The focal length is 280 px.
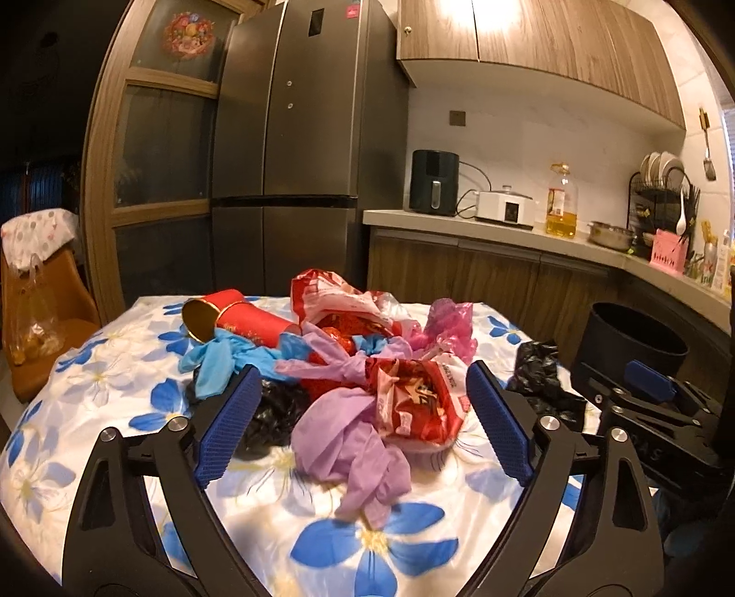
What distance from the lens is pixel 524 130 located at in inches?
43.18

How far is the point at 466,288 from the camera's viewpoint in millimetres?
925

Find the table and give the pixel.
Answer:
(115,368)

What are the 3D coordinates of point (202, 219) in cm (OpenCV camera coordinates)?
(-77.0, -34.8, 114.4)

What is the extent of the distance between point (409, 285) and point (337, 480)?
0.87 meters

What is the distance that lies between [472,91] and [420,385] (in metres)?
1.57

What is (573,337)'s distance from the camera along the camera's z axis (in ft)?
2.66

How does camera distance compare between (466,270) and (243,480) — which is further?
(466,270)

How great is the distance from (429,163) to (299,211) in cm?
62.3

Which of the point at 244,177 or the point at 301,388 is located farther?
the point at 244,177

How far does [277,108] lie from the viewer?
84.0cm

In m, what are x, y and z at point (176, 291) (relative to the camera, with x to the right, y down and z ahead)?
(-0.876, -0.006, 1.092)

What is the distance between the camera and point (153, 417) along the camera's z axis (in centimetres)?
18.3

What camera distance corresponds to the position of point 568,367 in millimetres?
847

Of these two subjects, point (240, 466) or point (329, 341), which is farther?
point (329, 341)

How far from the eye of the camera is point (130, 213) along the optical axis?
766mm

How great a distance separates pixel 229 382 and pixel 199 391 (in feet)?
0.10

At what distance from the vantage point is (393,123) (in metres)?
1.10
